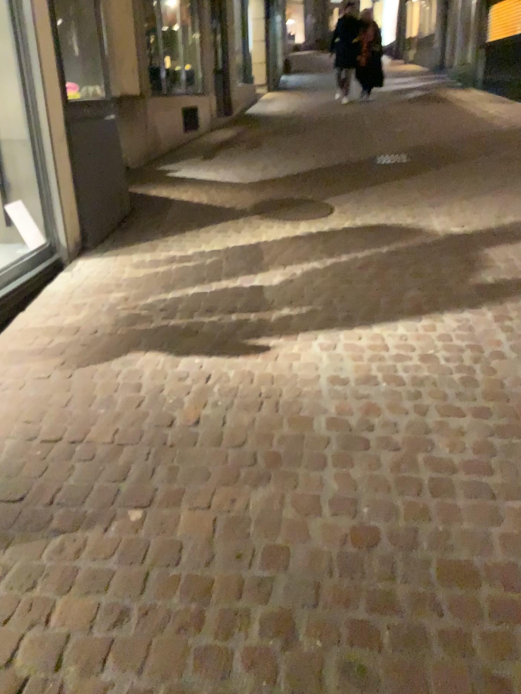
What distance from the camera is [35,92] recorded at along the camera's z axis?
3579 millimetres

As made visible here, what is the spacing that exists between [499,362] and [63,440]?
187 centimetres

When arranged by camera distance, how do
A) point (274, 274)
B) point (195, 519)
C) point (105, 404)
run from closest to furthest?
1. point (195, 519)
2. point (105, 404)
3. point (274, 274)

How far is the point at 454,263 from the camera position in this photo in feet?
12.5

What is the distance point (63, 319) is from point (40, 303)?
30 centimetres

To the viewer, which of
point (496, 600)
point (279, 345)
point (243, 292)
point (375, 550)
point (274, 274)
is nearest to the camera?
point (496, 600)

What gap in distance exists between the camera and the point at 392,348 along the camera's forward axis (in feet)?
9.29

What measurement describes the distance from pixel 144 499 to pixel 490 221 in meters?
3.58

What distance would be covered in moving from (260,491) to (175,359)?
0.98 metres

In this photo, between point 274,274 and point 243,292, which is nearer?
point 243,292

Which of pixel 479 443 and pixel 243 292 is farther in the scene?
pixel 243 292

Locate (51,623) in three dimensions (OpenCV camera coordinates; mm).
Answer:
(-531, 705, 1540)

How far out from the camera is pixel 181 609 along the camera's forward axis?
1569 mm

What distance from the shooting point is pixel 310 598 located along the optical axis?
5.23ft

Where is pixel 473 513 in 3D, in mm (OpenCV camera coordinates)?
(653, 511, 1848)

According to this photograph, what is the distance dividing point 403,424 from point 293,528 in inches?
27.5

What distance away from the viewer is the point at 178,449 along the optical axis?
7.14ft

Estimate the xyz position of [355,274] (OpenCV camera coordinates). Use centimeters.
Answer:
(58, -44, 368)

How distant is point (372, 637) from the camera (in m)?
1.49

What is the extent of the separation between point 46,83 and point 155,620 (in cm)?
325

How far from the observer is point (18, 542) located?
179 cm

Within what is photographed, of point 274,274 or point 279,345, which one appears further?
point 274,274

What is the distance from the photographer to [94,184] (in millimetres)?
4295
